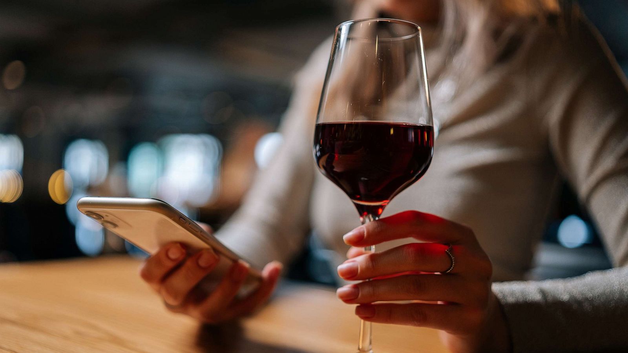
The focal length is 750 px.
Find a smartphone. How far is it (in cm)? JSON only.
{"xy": [161, 230], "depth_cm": 55.1}
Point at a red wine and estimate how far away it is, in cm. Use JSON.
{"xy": [373, 159], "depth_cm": 51.5}
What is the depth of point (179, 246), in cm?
58.0
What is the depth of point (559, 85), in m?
0.788
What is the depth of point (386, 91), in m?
0.516
